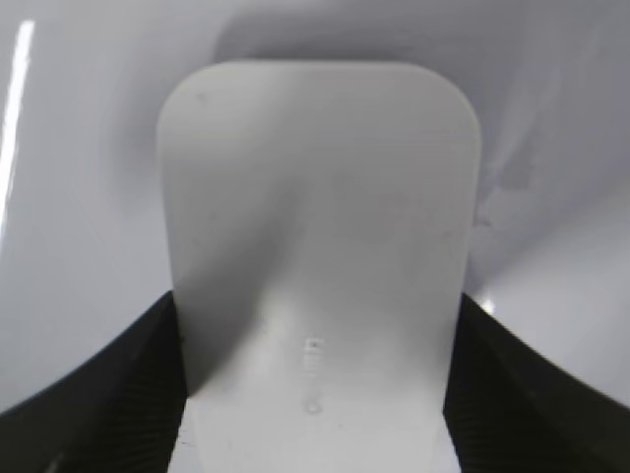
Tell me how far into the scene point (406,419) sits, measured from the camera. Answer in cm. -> The distance between the lens and point (406,419) is 11.8 cm.
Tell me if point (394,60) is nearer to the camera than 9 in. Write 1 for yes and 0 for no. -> 1
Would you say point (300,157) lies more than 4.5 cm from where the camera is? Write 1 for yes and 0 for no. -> 1
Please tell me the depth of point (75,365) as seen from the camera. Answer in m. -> Point (75,365) has a depth from the camera of 0.168 m.
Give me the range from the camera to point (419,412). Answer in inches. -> The estimated depth of point (419,412) from the camera is 4.6 in.
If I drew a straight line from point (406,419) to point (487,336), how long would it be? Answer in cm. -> Between point (406,419) and point (487,336), the distance is 3.8 cm.
